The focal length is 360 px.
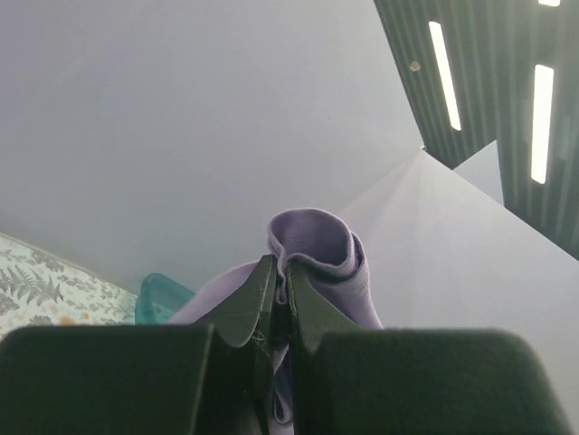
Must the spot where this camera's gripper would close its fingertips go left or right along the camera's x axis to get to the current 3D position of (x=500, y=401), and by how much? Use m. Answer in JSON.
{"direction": "right", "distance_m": 0.019}

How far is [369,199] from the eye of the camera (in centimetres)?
118.4

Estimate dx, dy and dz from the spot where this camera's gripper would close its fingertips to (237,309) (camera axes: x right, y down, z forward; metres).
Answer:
(-0.010, 0.004, -0.062)

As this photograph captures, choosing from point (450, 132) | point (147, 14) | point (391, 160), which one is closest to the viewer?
point (147, 14)

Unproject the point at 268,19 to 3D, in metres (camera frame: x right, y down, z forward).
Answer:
(-0.030, -0.423, 0.742)

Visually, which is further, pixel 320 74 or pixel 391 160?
pixel 391 160

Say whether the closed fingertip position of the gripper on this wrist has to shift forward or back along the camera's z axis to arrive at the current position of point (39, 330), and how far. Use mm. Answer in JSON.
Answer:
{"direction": "back", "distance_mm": 116}

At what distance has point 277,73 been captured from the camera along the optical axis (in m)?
0.824

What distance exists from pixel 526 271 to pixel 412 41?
3066 mm

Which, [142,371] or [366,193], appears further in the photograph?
[366,193]

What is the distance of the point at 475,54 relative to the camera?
2.841m

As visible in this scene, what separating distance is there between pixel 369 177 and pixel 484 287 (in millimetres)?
480

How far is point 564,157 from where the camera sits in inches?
111.68

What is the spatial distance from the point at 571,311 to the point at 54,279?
1169mm

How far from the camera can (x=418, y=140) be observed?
116.4cm

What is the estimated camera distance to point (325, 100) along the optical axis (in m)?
0.922

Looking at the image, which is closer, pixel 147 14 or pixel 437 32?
pixel 147 14

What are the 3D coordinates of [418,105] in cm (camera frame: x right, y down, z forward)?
(146.5, -123.8, 379.9)

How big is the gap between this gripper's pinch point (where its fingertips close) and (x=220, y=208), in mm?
873

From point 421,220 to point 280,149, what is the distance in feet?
1.548

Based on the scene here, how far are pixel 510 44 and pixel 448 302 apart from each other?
2.545 meters

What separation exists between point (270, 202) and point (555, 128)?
9.209ft

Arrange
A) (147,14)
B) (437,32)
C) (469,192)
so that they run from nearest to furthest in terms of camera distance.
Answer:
(147,14) < (469,192) < (437,32)

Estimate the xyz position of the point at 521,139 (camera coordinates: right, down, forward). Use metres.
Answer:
(2.062, -0.703, 3.023)

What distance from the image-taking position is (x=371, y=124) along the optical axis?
1.039 metres

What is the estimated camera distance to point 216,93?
31.36 inches

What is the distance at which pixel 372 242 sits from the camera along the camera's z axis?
43.48 inches
